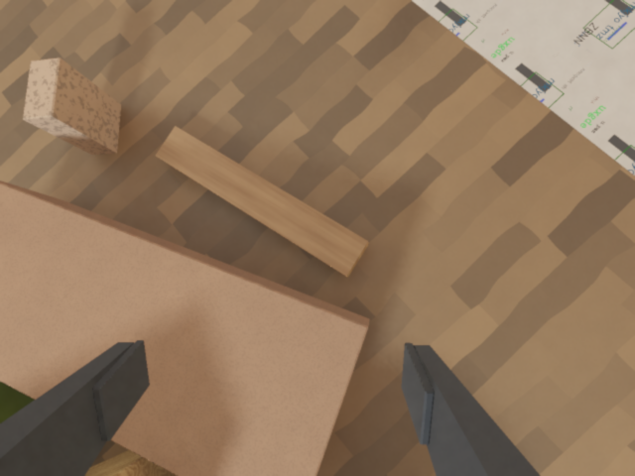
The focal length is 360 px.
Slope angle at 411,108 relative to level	0 degrees
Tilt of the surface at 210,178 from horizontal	0 degrees
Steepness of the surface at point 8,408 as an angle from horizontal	84 degrees
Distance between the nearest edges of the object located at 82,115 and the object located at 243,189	1.7 in
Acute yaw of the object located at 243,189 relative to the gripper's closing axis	32 degrees
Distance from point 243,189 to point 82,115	4.9 in
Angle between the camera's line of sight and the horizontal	77 degrees
